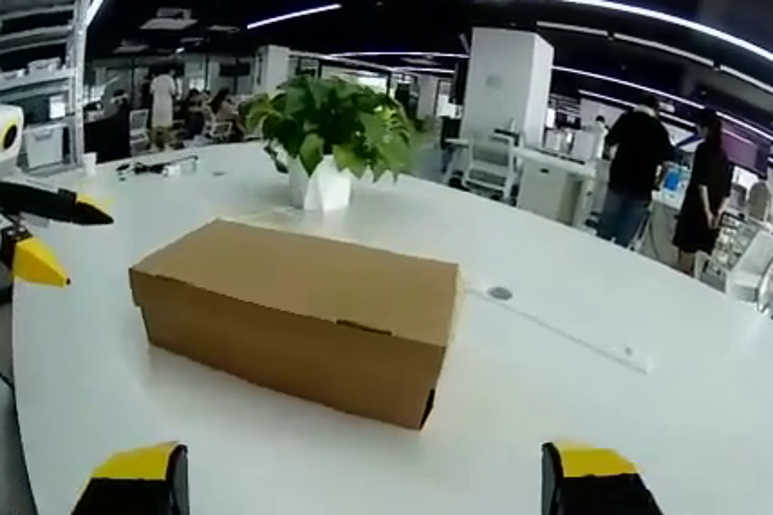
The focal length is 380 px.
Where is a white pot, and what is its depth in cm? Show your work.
Pixel: (324, 190)
Opposite edges: (289, 183), (351, 183)
Size in the image = 351 - 289 = 62 px
Actual size ≈ 13.6 cm
Depth = focal length · actual size / size in the image = 380 · 13.6 / 62 = 83.4 cm
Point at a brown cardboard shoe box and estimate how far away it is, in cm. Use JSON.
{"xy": [333, 324], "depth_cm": 27.3}
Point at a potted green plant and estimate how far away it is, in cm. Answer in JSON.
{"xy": [329, 131], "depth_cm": 70.6}
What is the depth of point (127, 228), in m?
0.66
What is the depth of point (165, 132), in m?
4.89
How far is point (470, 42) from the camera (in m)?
5.02
